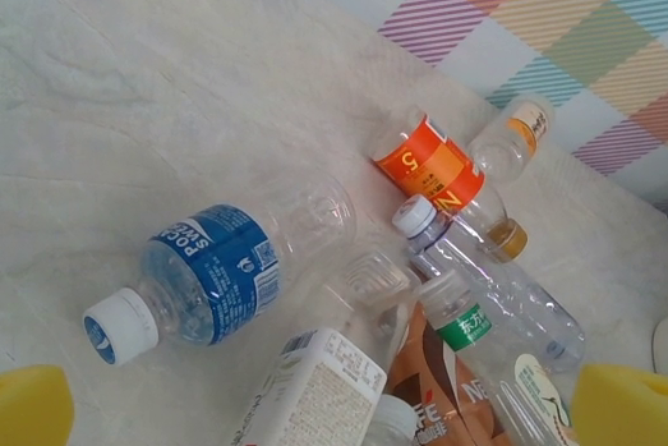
Would a stick that only spans the distance from the camera to the blue-labelled bottle seen at (217, 267) be long enough to touch the white-labelled bottle seen at (507, 143) from the camera?

no

To put the blue-labelled bottle seen at (217, 267) at the image centre by sliding the object itself, should it move left or right?

right

Dragging both straight at the camera, does the blue-labelled bottle seen at (217, 267) reach it before the white-labelled bottle seen at (507, 143)?

yes

If the camera pans left, does the white-labelled bottle seen at (507, 143) leave the frame later or earlier than whatever is at the centre right now?

earlier

Which of the gripper's sides, right or left, faces the white-labelled bottle seen at (507, 143) from the wrist camera's view?

right

